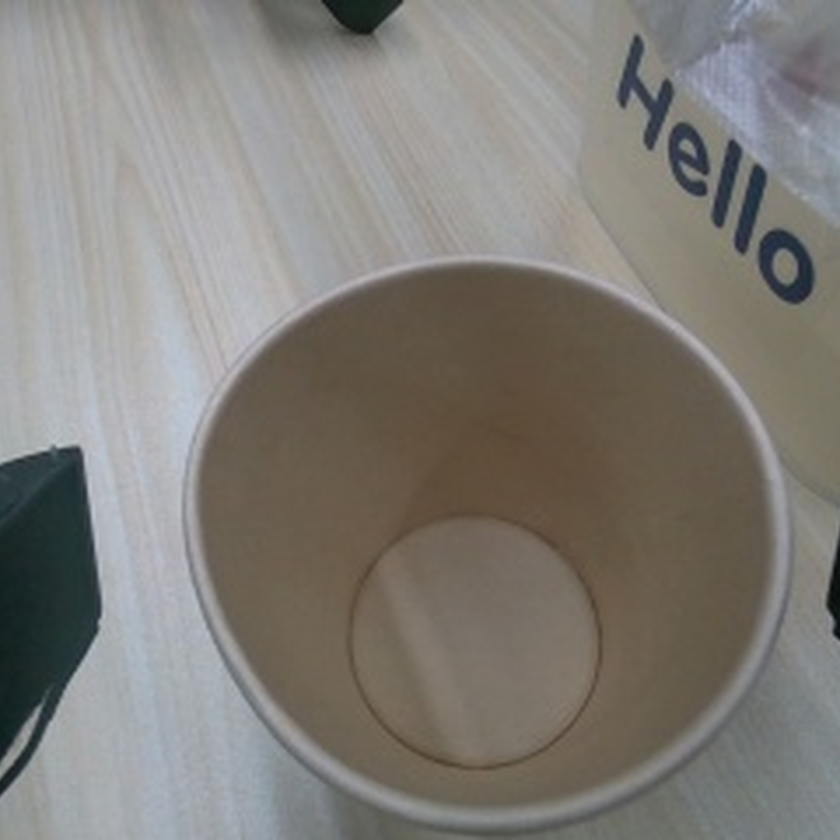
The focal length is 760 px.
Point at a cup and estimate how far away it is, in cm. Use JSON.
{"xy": [488, 505], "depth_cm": 16.9}
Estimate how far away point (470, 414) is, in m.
0.141
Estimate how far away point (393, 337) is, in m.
0.121
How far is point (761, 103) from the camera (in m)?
0.104
